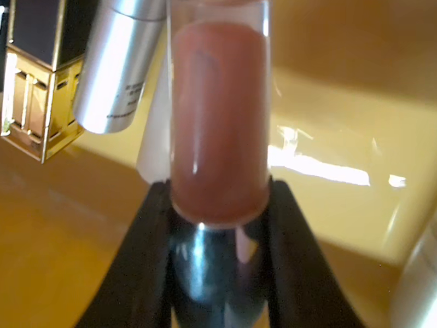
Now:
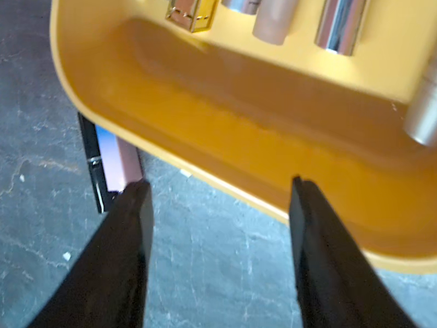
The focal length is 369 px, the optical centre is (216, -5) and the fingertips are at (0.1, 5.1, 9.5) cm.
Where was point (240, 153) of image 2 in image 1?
out of view
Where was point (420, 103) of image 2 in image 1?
[419, 297]
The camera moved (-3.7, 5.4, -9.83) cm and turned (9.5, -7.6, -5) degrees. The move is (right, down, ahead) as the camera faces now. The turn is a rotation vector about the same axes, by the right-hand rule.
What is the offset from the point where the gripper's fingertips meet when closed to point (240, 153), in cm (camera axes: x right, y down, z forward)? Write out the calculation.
In image 1: out of view, so can't triangulate
Depth: about 20.1 cm
Right of the camera: about 1.3 cm
Down from the camera: about 8.1 cm
From the fingertips = (right, down, depth) - fingertips = (1.3, 8.1, 20.1) - (0.1, 5.1, 9.5) = (1.2, 3.0, 10.6) cm
Between the fingers? no
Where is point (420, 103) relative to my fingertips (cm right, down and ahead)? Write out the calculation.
In image 1: (419, 297)
Lens distortion: small
Corrected for the turn = (419, 297) rotated by (-9.5, 7.6, 5) degrees = (497, 481)
Shift in y = 481 - 103 = 378 px
Pixels from centre = 481 - (-5) = 486 px
Depth = (focal length * move down - pixels from centre * move ahead) / shift = (369 * 5.4 - 486 * (-9.83)) / 378 = (1992.6 - (-4777.38)) / 378 = 6769.98 / 378 = 17.9 cm
Right of the camera: about 10.0 cm
Down from the camera: about 4.9 cm
From the fingertips = (right, down, depth) - fingertips = (10.0, 4.9, 17.9) - (0.1, 5.1, 9.5) = (9.9, -0.2, 8.4) cm
Between the fingers? no
